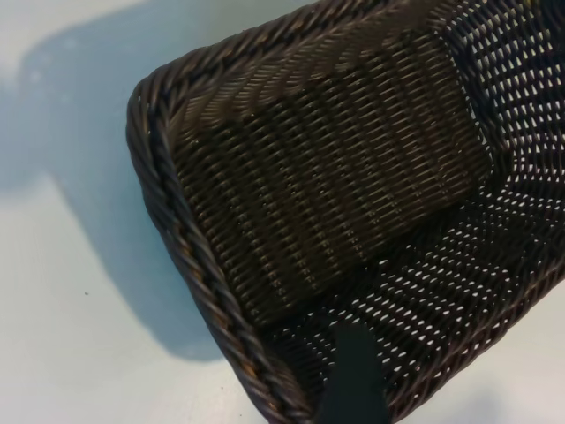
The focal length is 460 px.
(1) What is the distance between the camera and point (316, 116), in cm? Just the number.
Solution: 17.8
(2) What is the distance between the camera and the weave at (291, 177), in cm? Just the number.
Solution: 17.7
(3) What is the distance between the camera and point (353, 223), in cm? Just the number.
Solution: 18.4
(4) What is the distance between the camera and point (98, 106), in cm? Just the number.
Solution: 16.2
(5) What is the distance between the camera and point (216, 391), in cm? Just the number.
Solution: 18.0
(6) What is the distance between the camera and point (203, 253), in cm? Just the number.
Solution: 13.0
